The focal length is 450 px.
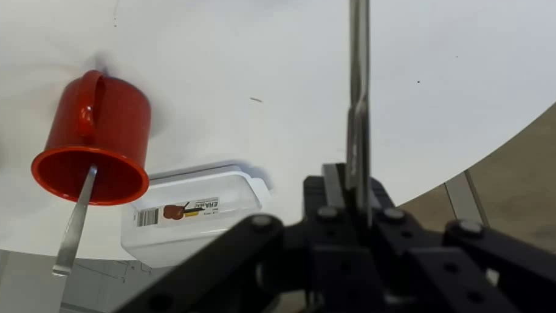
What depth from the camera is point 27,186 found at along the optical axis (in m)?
0.496

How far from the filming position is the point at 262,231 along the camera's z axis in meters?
0.117

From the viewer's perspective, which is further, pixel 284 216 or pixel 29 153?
pixel 284 216

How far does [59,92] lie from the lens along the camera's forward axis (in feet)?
1.227

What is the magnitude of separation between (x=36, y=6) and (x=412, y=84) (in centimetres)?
30.3

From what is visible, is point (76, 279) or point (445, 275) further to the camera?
point (76, 279)

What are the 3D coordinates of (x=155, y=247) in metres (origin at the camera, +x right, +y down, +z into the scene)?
(-0.130, 0.096, 0.469)

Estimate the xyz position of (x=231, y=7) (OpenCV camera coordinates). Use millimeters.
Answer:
(-34, -107, 315)

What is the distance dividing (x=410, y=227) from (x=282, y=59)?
0.830 ft

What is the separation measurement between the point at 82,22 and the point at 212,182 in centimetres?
21.2

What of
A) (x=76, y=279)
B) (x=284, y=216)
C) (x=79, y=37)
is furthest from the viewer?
(x=76, y=279)

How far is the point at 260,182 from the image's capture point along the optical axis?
1.590 feet

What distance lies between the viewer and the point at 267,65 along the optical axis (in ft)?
1.194

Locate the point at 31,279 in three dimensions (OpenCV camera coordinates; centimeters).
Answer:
(-66.4, 33.2, 117.7)

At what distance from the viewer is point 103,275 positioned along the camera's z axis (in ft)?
4.927

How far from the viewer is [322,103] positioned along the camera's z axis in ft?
1.333

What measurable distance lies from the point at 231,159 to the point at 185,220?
79mm

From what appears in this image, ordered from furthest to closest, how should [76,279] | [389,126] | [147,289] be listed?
[76,279]
[389,126]
[147,289]

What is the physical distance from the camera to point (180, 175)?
48.7 centimetres

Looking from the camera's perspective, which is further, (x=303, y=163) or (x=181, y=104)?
(x=303, y=163)

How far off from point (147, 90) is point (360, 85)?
0.275 m

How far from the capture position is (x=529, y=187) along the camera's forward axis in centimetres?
193.9

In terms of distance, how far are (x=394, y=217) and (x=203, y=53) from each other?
256mm
